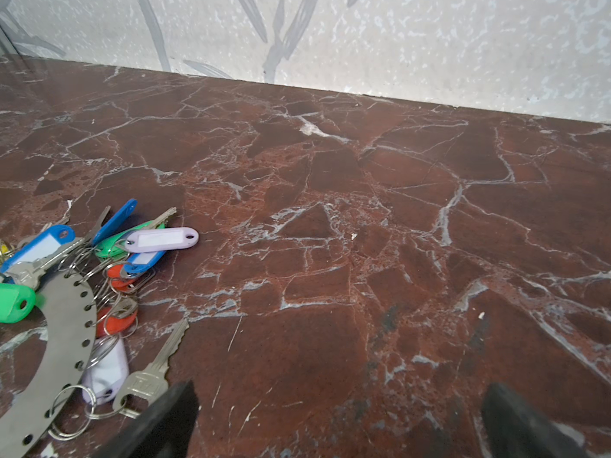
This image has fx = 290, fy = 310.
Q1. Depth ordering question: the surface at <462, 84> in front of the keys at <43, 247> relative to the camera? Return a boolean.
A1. False

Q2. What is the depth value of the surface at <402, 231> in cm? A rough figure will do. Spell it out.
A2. Twenty-three centimetres.

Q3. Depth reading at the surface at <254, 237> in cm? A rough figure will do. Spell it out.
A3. Twenty-four centimetres.

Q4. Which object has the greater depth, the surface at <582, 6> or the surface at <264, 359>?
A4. The surface at <582, 6>.

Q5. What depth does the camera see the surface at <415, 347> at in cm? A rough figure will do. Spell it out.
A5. Seventeen centimetres.

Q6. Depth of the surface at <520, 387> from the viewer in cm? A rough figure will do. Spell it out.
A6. Fifteen centimetres.

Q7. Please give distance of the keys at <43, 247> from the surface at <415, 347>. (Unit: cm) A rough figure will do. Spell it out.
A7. Twenty-six centimetres.

